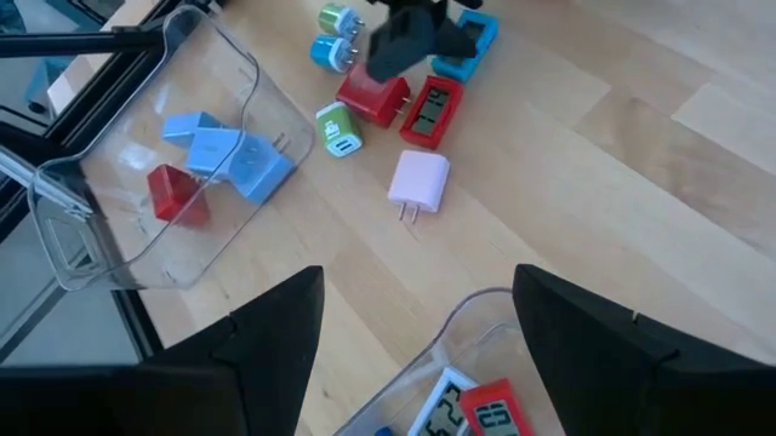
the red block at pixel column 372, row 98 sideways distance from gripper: left by 2.4 centimeters
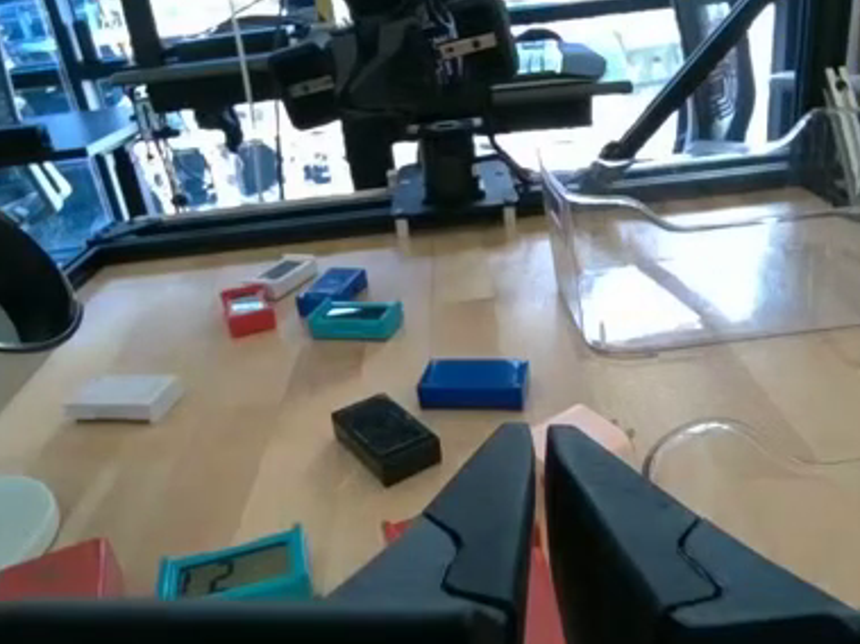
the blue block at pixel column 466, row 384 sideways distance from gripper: left by 1.1 centimeters
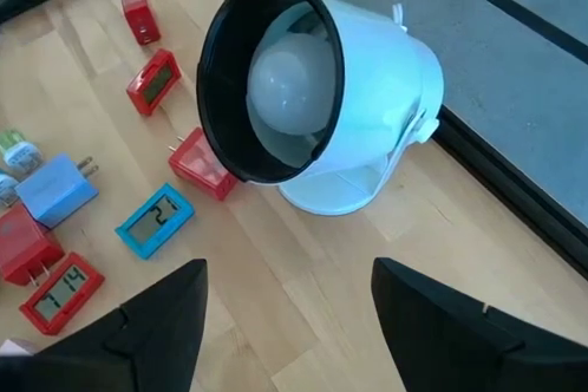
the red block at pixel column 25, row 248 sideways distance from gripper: left by 21.0 centimeters
